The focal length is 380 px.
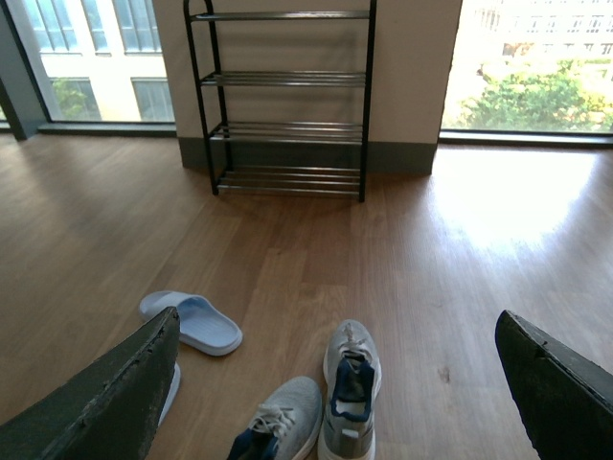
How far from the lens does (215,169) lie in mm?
1433

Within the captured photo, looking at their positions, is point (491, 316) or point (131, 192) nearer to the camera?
point (491, 316)

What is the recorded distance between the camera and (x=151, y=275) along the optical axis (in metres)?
0.91

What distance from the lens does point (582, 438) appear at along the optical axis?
2.85 inches

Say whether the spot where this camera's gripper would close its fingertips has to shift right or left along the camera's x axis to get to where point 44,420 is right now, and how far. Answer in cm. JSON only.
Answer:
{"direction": "left", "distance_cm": 5.1}

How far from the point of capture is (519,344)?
0.292 ft

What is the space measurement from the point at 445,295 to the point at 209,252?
0.59 metres

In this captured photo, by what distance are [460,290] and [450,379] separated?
0.24 m

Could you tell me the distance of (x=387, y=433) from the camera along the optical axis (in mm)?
603

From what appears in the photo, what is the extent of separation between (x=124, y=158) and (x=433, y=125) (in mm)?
1199

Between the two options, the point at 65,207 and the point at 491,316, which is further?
the point at 65,207

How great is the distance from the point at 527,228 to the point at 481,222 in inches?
4.85

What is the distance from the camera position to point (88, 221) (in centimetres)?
112.0

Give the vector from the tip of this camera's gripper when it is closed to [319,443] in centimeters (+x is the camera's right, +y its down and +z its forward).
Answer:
(1.0, 27.2, 43.5)

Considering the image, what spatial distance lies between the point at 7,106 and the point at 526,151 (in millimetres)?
2253

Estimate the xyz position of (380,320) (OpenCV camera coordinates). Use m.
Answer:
(0.153, 0.178, 0.788)

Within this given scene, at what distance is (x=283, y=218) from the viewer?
113.2 cm

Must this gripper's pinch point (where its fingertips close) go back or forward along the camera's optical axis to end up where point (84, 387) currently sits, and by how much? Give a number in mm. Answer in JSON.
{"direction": "back", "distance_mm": 31}

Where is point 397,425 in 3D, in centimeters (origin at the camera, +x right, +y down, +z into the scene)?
(14.7, 30.9, 61.2)

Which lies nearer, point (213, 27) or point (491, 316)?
point (491, 316)

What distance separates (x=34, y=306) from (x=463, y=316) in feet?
3.05

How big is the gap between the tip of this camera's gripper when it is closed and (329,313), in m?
0.72

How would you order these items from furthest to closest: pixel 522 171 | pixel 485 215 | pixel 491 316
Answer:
pixel 522 171
pixel 485 215
pixel 491 316

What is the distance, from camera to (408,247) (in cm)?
100.3

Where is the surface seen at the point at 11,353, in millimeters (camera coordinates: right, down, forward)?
(-571, 230, 732)

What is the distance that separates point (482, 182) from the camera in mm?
1333

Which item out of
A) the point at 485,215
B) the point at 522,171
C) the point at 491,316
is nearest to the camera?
the point at 491,316
